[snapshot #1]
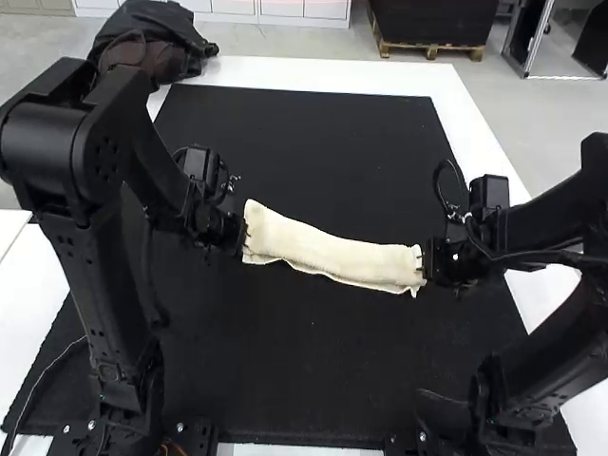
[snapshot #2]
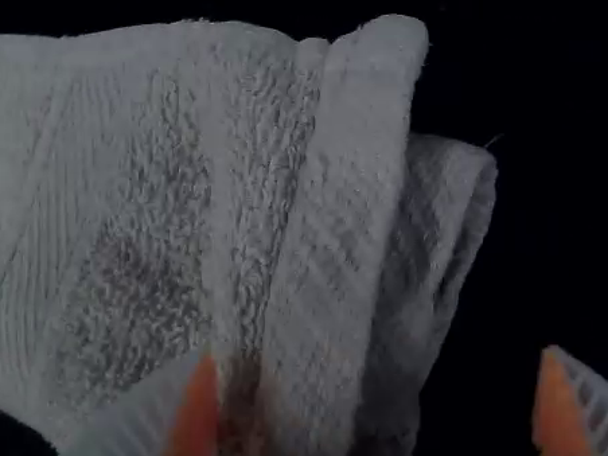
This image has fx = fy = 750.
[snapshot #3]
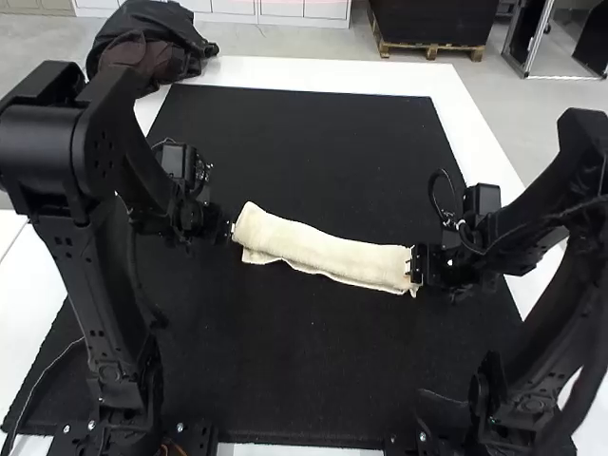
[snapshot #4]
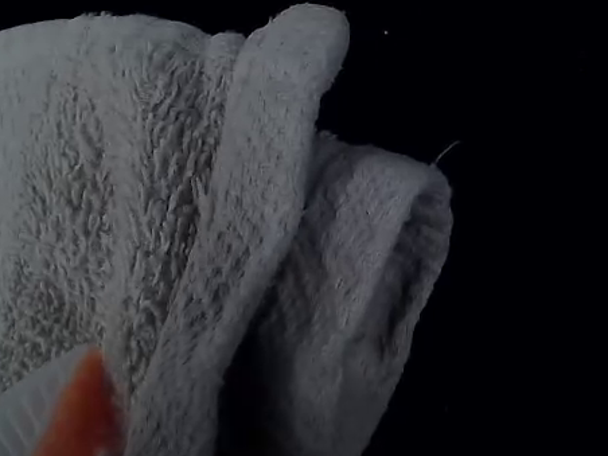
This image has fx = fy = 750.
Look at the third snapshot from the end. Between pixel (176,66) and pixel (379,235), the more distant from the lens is pixel (176,66).
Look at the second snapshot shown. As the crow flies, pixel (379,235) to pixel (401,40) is 3.4 cm.
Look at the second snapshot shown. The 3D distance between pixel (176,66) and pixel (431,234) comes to 6.1 cm.
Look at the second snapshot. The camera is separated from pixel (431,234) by 12.8 cm.
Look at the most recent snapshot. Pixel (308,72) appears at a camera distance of 9.9 cm.
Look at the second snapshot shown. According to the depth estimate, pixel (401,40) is 12.4 cm from the camera.
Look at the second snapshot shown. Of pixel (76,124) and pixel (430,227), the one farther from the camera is pixel (76,124).
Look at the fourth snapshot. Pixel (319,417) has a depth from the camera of 10.2 cm.
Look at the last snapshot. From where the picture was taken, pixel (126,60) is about 11.2 cm away.
